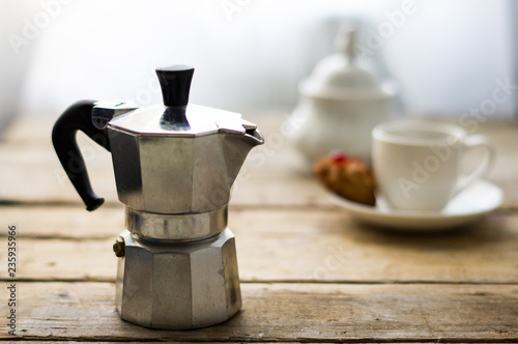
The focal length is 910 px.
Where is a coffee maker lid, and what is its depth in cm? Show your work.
Location: (179, 111)
Edge pixels: (112, 119), (255, 125)
Size in pixels = sqrt((255 - 112)^2 + (125 - 119)^2) = 143 px
Real size: about 9.4 cm
Distance = focal length * real size / size in pixels = 910 * 9.4 / 143 = 59.8 cm
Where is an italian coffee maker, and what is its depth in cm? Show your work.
Location: (166, 200)
Edge pixels: (157, 69), (193, 326)
Size in pixels = sqrt((193 - 157)^2 + (326 - 69)^2) = 260 px
Real size: about 17.2 cm
Distance = focal length * real size / size in pixels = 910 * 17.2 / 260 = 60.2 cm
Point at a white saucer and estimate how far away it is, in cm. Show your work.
Location: (431, 220)
Edge pixels: (336, 203), (501, 201)
Size in pixels = sqrt((501 - 336)^2 + (203 - 201)^2) = 165 px
Real size: about 13.8 cm
Distance = focal length * real size / size in pixels = 910 * 13.8 / 165 = 76.1 cm
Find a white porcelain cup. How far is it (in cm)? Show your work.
Location: (424, 163)
Edge pixels: (373, 167), (493, 156)
Size in pixels = sqrt((493 - 373)^2 + (167 - 156)^2) = 121 px
Real size: about 10.3 cm
Distance = focal length * real size / size in pixels = 910 * 10.3 / 121 = 77.5 cm
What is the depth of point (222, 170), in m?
0.60
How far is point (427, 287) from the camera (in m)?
0.67
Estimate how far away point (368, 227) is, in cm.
78.0
